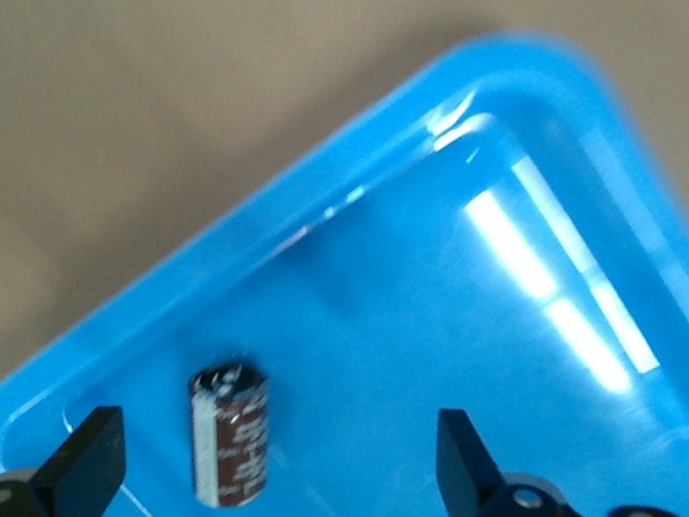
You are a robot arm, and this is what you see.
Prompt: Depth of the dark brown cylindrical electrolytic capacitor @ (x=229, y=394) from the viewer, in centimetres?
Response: 20.2

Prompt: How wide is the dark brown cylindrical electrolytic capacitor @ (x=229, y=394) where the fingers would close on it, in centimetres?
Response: 2.8

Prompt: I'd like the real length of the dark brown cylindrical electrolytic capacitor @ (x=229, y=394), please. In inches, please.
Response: 2.2

